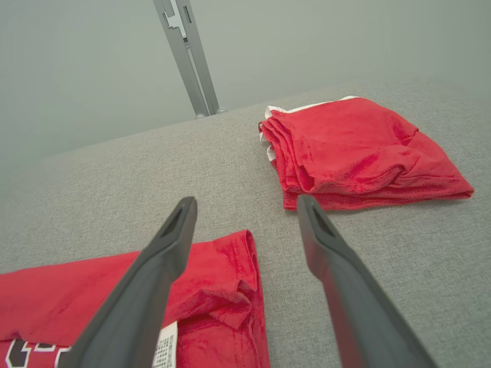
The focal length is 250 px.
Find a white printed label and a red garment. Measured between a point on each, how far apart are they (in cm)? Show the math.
White printed label: at (168, 339), depth ≈ 17.2 cm
Red garment: at (358, 159), depth ≈ 22.4 cm
Offset across the image ≈ 20.2 cm
Depth offset = 22.4 − 17.2 = 5.2 cm
Straight-line distance = √(offset across the image² + depth offset²) = √(20.2² + 5.2²) = 20.9 cm
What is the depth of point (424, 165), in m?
0.205
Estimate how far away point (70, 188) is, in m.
0.357
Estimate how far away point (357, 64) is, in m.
0.685
